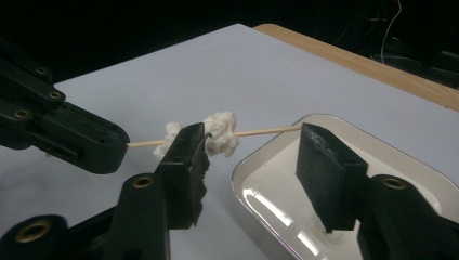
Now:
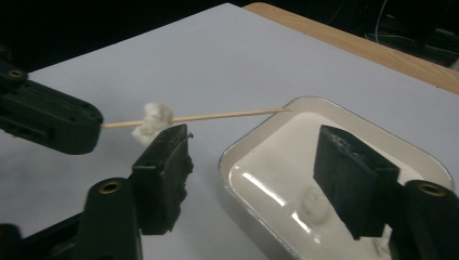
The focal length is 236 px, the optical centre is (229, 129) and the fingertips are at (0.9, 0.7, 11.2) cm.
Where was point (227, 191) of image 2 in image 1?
[241, 203]
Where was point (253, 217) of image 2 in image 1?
[265, 228]
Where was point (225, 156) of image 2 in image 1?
[239, 170]
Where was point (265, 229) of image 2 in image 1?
[276, 241]
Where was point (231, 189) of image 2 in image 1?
[244, 200]
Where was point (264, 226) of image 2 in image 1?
[275, 237]
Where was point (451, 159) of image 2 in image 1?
out of view
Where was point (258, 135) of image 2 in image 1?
[269, 151]
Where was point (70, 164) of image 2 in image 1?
[92, 181]
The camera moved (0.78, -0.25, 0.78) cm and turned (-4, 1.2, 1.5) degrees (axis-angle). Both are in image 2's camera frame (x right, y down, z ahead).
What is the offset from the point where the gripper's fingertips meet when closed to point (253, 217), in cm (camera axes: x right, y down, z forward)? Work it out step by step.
In image 1: (265, 228)
Lens distortion: small
With the camera's turn undone = (265, 228) rotated by (4, -1.2, -1.5) degrees = (261, 208)
Shift in y = 208 - 217 = -9 px, too small to triangulate
Depth by eye ≈ 17.8 cm
Right of the camera = (x - centre x) × depth / focal length = (253 - 229) × 17.8 / 236 = 1.8 cm
Down from the camera = (y - centre y) × depth / focal length = (217 - 129) × 17.8 / 236 = 6.6 cm
From the fingertips = (right, down, depth) - fingertips = (1.8, 6.6, 17.8) - (0.9, 0.7, 11.2) = (0.9, 5.9, 6.6) cm
Between the fingers? no
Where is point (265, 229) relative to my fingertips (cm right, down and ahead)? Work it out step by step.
In image 1: (276, 241)
Lens distortion: small
With the camera's turn undone = (276, 241) rotated by (4, -1.2, -1.5) degrees = (272, 220)
Shift in y = 220 - 229 = -9 px, too small to triangulate
Depth by eye ≈ 17.1 cm
Right of the camera = (x - centre x) × depth / focal length = (265 - 229) × 17.1 / 236 = 2.6 cm
Down from the camera = (y - centre y) × depth / focal length = (229 - 129) × 17.1 / 236 = 7.2 cm
From the fingertips = (right, down, depth) - fingertips = (2.6, 7.2, 17.1) - (0.9, 0.7, 11.2) = (1.7, 6.5, 5.9) cm
Between the fingers? no
